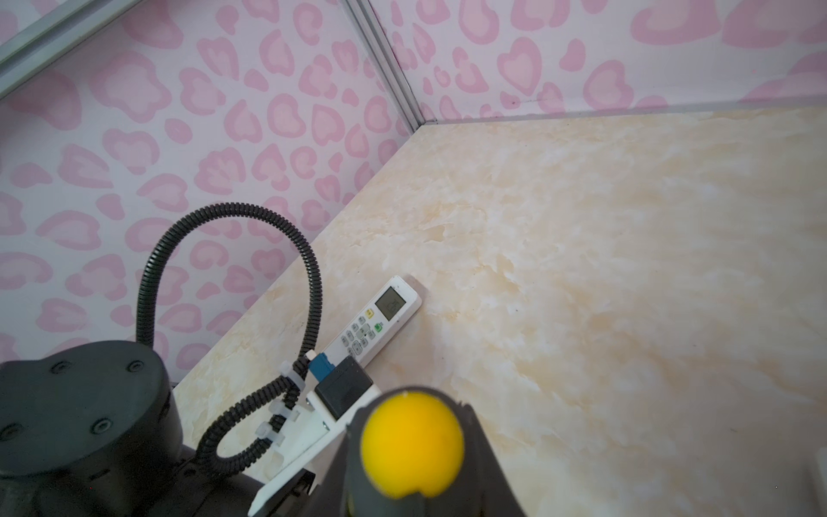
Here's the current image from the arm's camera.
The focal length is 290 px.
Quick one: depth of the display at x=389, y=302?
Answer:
32.6 cm
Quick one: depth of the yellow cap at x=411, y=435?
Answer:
6.2 cm
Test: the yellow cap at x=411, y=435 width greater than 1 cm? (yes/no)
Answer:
yes
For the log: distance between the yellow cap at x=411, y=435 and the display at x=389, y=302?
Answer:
26.5 cm
